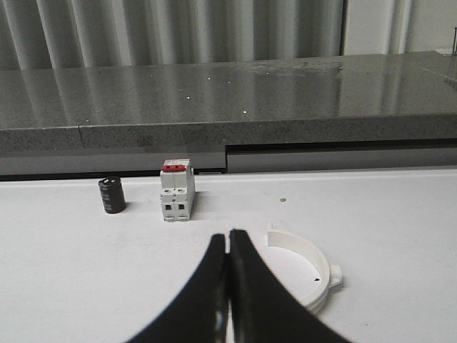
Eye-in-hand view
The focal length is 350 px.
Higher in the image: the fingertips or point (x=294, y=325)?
The fingertips.
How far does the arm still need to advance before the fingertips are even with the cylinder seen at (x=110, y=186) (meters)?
0.343 meters.
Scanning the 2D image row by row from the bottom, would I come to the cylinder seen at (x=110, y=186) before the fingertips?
No.
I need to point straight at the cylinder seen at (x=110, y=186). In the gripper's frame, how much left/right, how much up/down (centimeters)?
16.5 centimeters to the left and 12.8 centimeters down.
